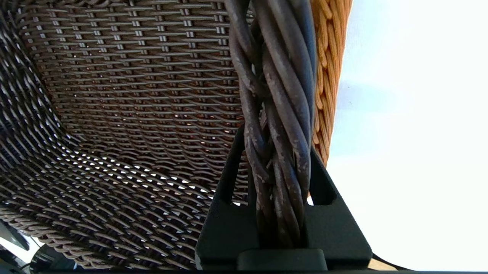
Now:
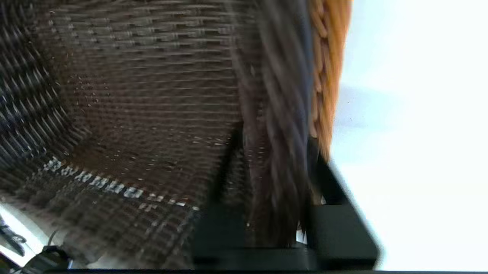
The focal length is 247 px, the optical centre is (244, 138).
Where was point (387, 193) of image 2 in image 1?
[384, 180]
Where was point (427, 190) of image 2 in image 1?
[420, 176]
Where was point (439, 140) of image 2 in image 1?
[430, 129]
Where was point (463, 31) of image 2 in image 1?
[450, 28]
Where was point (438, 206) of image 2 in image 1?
[431, 191]
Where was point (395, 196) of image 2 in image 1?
[391, 183]
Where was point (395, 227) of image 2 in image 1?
[391, 212]
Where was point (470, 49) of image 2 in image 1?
[456, 44]
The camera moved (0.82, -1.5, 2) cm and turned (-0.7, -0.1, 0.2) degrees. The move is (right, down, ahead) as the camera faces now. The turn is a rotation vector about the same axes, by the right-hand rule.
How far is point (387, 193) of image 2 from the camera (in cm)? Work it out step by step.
Match in image 1: (384, 180)
Lens distortion: small
Without the rotation = (384, 180) rotated by (0.7, 0.1, -0.2) degrees = (384, 176)
Shift in y = 176 − 193 = -17 px
Pixels from centre = 176 − 138 = 38 px
Depth = (focal length × move down − pixels from centre × move ahead) / shift = (247 × (-1.5) − 38 × 2) / (-17) = (-370.5 − 76) / (-17) = -446.5 / (-17) = 26.3 cm
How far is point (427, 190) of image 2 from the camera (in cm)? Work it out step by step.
Match in image 1: (420, 176)
Lens distortion: small
Without the rotation = (420, 176) rotated by (0.7, 0.1, -0.2) degrees = (420, 172)
Shift in y = 172 − 190 = -18 px
Pixels from centre = 172 − 138 = 34 px
Depth = (focal length × move down − pixels from centre × move ahead) / shift = (247 × (-1.5) − 34 × 2) / (-18) = (-370.5 − 68) / (-18) = -438.5 / (-18) = 24.4 cm
